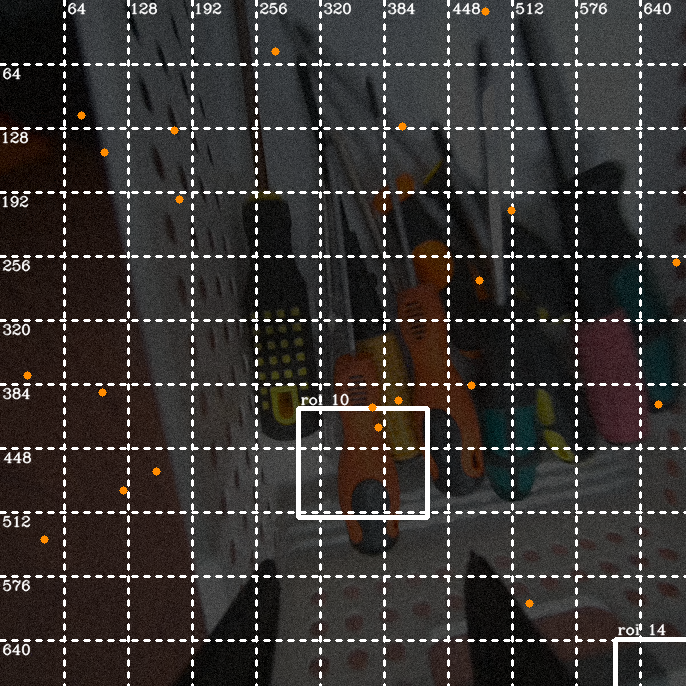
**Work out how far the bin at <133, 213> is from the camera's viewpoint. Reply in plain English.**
Relative to the camera, the bin at <133, 213> sits at a depth of 9.2 centimeters.

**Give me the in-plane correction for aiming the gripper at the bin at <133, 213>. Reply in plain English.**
For the TCP to aim directly at the bin at <133, 213>, the required in-plane correction is 5.7 centimeters to the left and 7.4 centimeters up.

